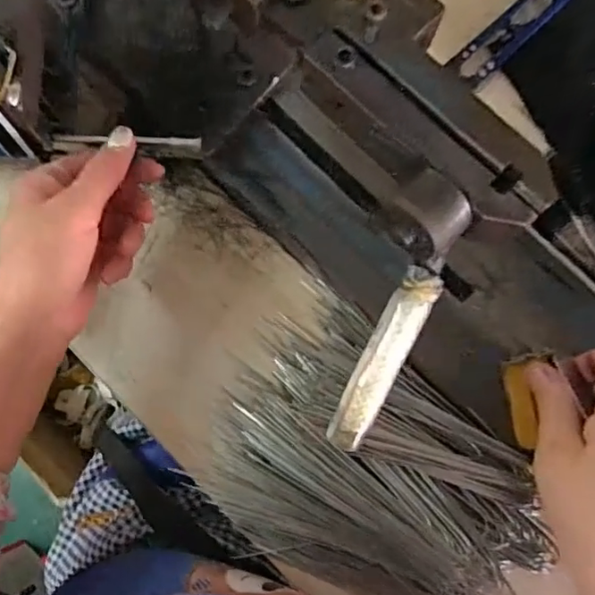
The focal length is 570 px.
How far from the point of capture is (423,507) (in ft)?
1.088

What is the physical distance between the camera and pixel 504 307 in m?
0.365

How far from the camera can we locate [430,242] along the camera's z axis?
9.99 inches

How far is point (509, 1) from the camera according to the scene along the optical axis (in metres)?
0.442

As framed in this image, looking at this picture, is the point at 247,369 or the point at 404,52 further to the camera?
the point at 247,369

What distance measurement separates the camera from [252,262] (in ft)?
1.352

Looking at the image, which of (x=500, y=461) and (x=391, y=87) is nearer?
(x=391, y=87)

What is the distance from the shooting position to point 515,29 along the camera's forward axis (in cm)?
43.8

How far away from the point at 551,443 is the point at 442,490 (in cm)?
6.4

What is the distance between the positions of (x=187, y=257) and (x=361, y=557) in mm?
234

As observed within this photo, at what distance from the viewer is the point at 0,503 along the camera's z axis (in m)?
0.291

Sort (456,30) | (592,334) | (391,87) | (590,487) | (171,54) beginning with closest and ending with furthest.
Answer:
(391,87) → (590,487) → (592,334) → (171,54) → (456,30)

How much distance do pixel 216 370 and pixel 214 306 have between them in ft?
0.148

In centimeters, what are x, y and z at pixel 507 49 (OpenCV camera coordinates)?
(12.7, -15.2, 43.5)

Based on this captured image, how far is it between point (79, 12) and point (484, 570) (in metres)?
0.409

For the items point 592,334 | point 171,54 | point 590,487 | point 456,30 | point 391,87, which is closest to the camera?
point 391,87

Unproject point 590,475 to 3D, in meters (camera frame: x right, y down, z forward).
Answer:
(0.140, 0.091, 0.299)

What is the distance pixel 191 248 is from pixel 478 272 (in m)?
0.184

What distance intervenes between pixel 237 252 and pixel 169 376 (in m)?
0.101

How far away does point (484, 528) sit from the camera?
0.343 meters

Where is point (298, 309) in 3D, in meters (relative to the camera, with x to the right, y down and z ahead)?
(-0.003, 0.012, 0.407)

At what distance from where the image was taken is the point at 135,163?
1.111ft
